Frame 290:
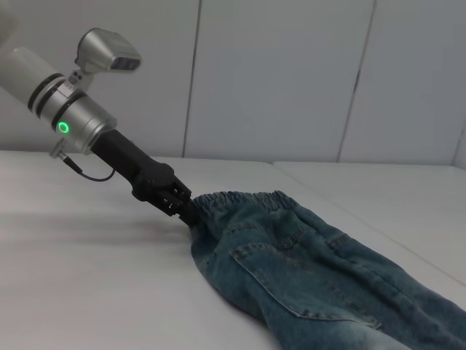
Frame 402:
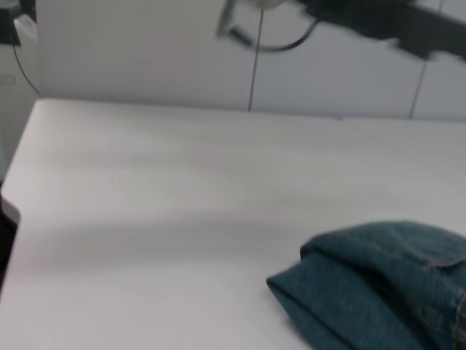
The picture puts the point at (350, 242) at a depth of 0.328 m.
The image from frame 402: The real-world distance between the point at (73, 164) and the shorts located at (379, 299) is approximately 0.373 m.
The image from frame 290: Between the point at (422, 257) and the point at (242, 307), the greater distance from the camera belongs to the point at (422, 257).
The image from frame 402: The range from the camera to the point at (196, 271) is 0.348 m.
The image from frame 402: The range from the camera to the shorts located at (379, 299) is 0.305 m.
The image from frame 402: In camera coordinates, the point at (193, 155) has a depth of 0.606 m.
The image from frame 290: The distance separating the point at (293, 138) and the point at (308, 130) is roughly 0.038 m.
